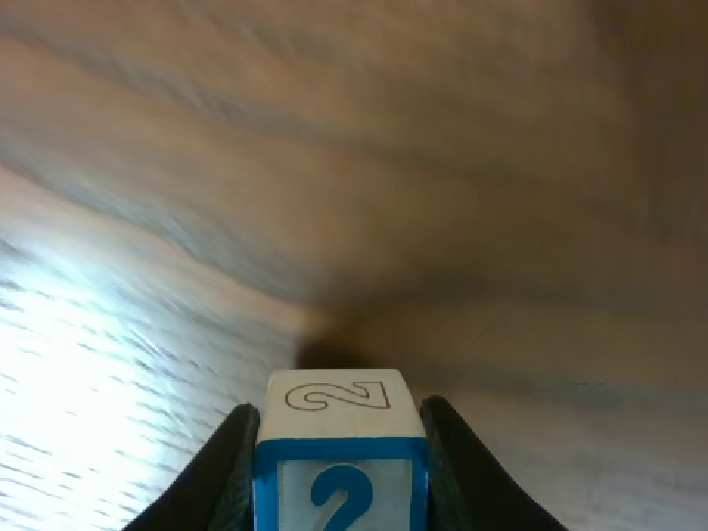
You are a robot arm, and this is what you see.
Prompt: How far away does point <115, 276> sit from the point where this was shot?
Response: About 110 mm

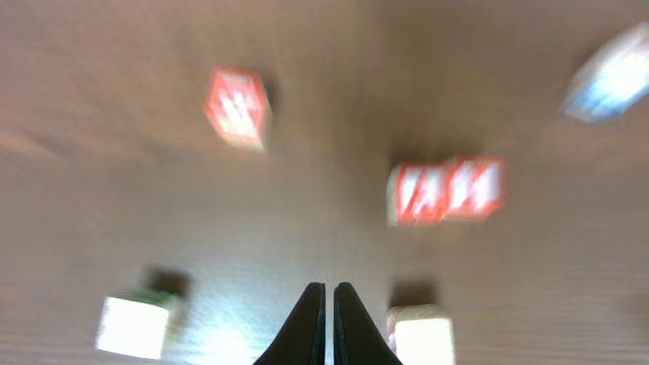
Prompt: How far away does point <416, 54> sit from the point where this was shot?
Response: About 250 mm

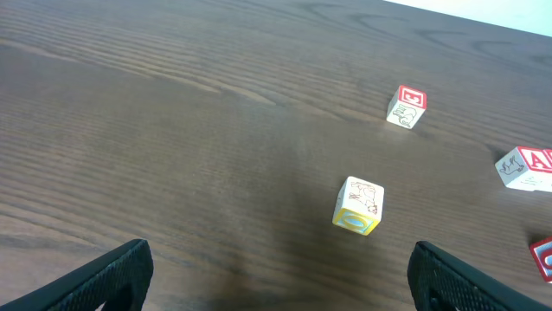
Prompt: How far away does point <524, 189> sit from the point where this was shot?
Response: About 278 mm

